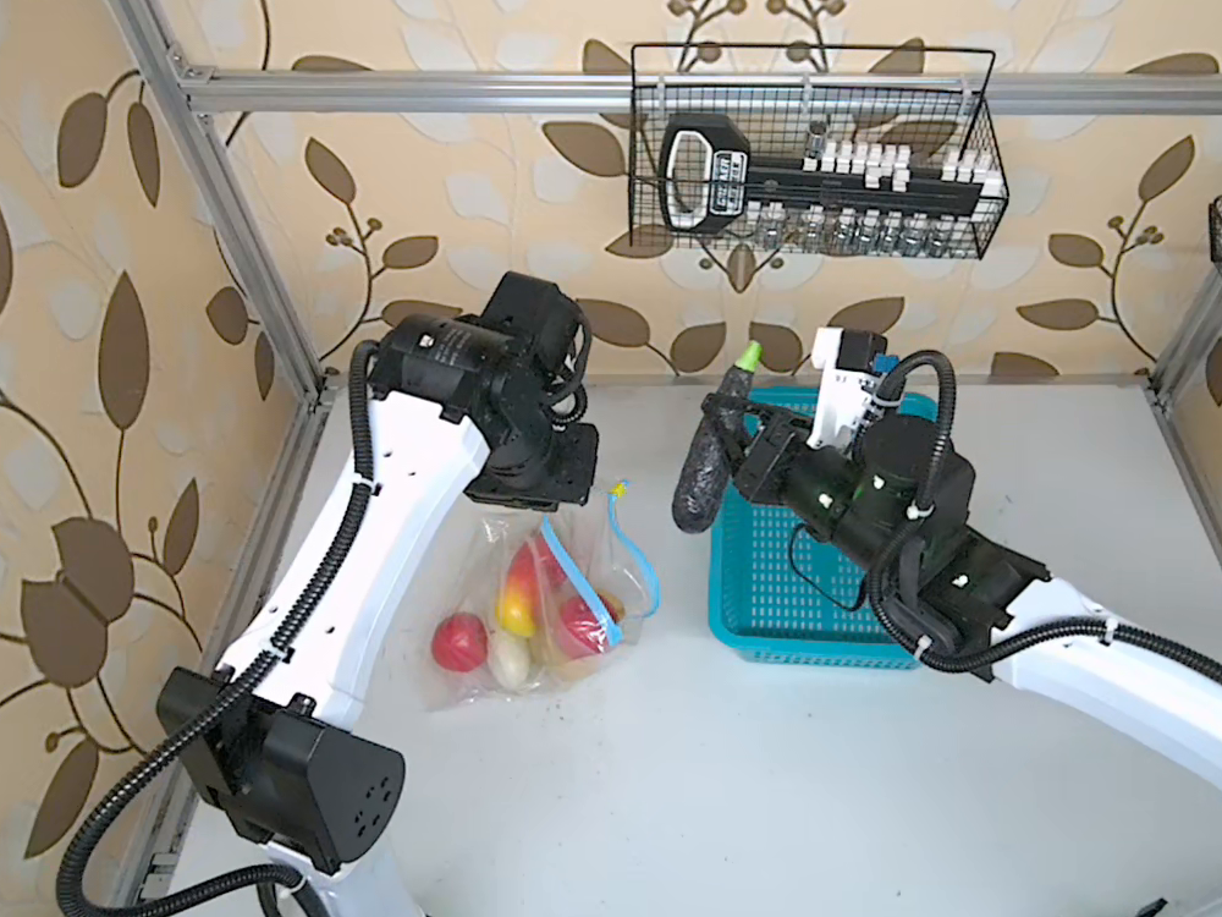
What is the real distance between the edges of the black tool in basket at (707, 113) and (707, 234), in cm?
11.6
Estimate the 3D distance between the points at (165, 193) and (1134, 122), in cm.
103.5
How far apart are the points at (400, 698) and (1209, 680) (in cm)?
73.4
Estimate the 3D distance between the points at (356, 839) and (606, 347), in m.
0.818
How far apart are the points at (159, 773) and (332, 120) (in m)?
0.779
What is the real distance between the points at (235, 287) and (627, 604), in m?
0.645
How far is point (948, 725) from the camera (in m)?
0.912
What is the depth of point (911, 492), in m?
0.547
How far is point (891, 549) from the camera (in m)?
0.574
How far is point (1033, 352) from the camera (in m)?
1.232
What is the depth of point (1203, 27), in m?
0.901
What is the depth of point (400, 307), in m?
1.168
